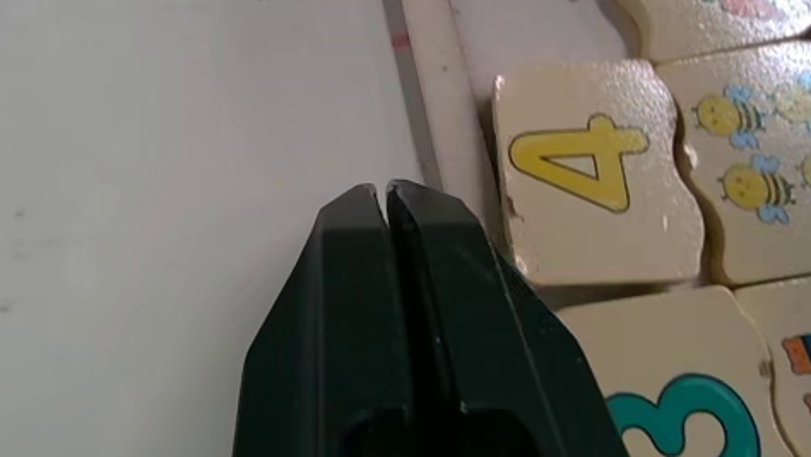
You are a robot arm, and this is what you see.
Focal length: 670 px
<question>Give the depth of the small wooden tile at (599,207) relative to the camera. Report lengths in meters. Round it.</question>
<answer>0.10 meters</answer>
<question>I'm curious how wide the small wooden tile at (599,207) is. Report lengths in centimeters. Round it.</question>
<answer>3 centimeters</answer>
